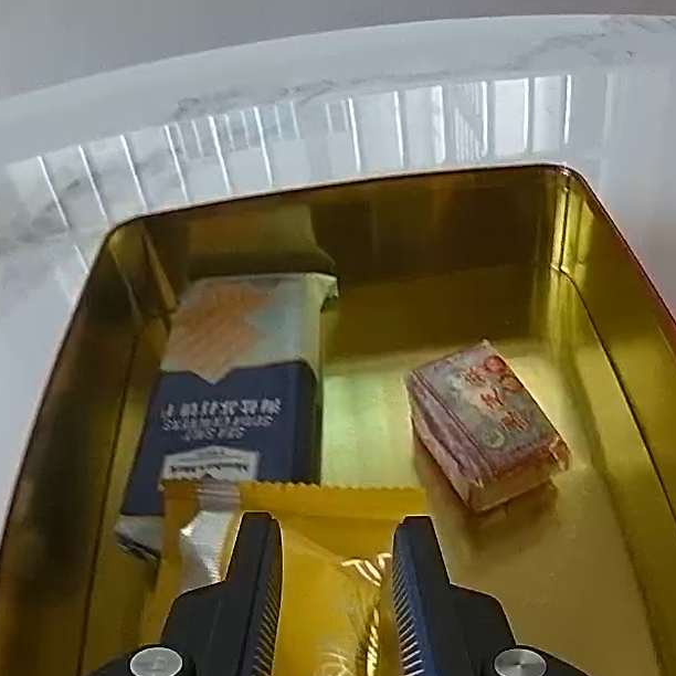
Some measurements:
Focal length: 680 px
[request] Considering only width, is the small square pack @ (489, 422) narrow enough to pass between fingers opened to 70 mm?
[reply] Yes
[request] Direction check: does moving the small square pack @ (489, 422) to the yellow packet mean going left or right in the image?
[reply] Left
[request] I'm trying to figure out the layout here. Is the small square pack @ (489, 422) on the left or the right of the blue cracker pack @ (235, 394) in the photo?
[reply] Right
